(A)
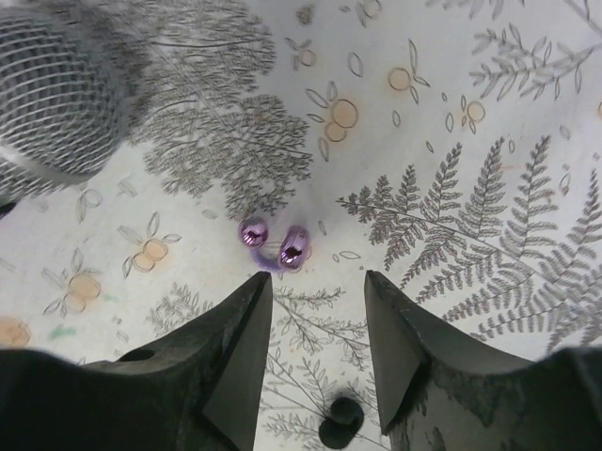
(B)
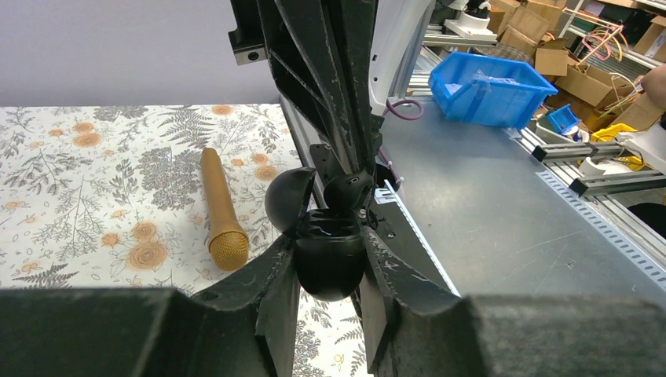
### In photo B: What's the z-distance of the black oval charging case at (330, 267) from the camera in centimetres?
The camera is 10.6 centimeters from the black oval charging case at (330, 267).

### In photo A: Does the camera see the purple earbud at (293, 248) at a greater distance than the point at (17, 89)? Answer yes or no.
yes

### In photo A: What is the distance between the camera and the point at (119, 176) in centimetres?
I'd estimate 16.2 centimeters.

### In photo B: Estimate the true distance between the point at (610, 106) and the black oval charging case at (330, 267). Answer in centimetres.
Straight line: 368.6 centimeters.

